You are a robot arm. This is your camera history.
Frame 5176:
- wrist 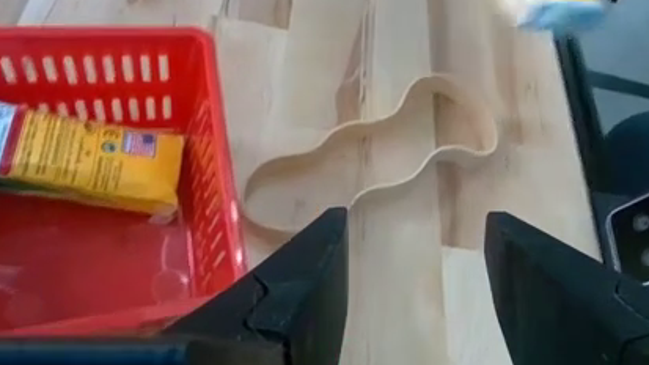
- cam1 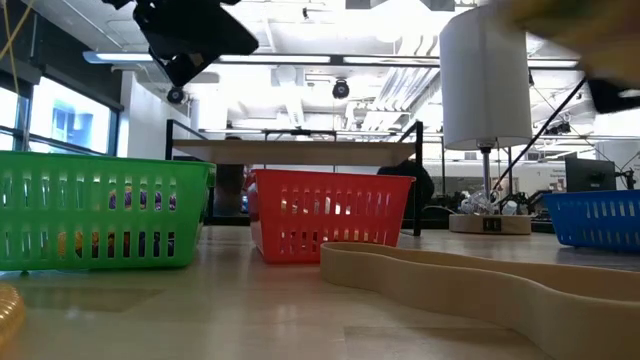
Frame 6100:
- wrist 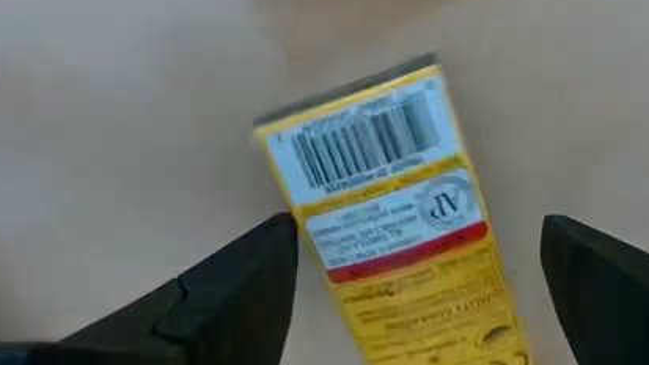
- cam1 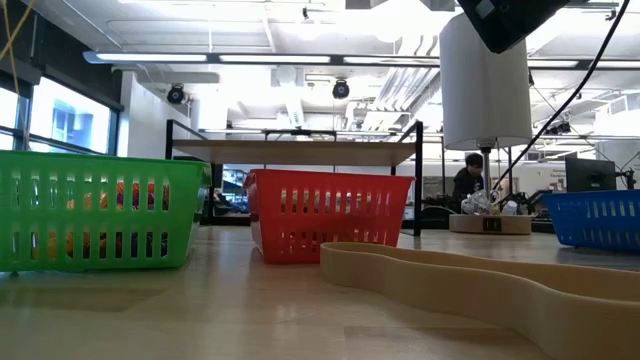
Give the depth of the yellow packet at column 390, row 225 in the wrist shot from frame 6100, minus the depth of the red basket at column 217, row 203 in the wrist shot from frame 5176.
-85 millimeters
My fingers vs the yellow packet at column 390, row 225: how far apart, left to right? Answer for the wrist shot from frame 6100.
6 millimeters left
